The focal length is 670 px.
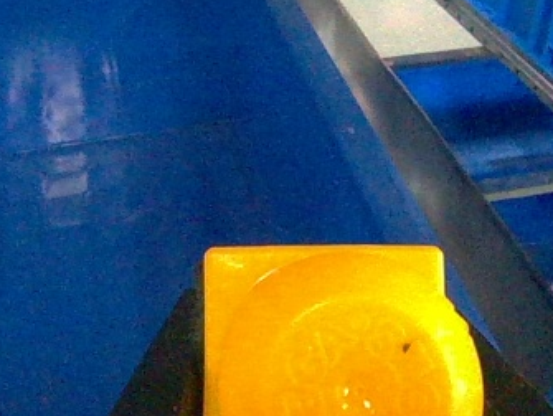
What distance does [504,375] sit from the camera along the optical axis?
0.074m

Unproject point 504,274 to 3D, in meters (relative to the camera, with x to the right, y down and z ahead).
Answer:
(0.140, 0.041, 0.418)

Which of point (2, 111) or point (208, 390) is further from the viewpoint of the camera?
point (2, 111)

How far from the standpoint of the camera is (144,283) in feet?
1.459

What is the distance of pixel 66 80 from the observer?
504 millimetres

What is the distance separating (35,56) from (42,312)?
19.2cm

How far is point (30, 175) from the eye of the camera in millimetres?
516

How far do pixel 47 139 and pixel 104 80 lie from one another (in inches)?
2.82

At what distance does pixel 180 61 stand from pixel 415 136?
7.53 inches

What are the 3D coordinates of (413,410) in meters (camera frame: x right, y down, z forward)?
(0.013, 0.020, 0.066)

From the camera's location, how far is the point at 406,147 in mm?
527

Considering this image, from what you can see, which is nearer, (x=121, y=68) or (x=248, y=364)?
(x=248, y=364)

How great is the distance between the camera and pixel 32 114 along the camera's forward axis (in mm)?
515

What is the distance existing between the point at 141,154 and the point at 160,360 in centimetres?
47.1

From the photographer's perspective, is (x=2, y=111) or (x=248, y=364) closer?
(x=248, y=364)

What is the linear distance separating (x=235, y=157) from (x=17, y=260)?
179mm

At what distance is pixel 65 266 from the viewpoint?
454mm

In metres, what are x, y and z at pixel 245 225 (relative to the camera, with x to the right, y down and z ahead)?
(-0.022, 0.012, 0.476)

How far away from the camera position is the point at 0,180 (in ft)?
1.678

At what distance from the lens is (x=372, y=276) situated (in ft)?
0.241
